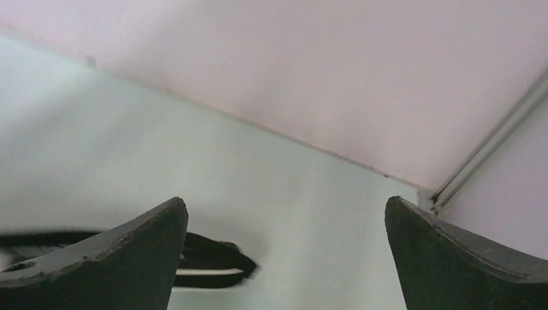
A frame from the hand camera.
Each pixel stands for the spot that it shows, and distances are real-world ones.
How far is the point at (390, 83) away from the point at (269, 34)? Reply in plain English. -> roughly 0.230 m
Tell me the distance from the viewpoint to the point at (495, 258). Reply in plain English. -> About 0.076 m.
Distance of the point at (80, 117) from camera < 1 m? True or false? -> true
I need to know which of the point at (390, 83) and the point at (208, 95) is farther from the camera. Reply in plain English. -> The point at (208, 95), by depth.
Length of the straight line joining the point at (155, 12) and the point at (495, 258)? Reply in plain English. -> My estimate is 0.688 m.
How much is the distance from the point at (208, 95) to the point at (80, 117)? Reply in plain English. -> The distance is about 0.240 m.
The point at (58, 121) — depth? Reply in plain English. -> 0.570 m, roughly.
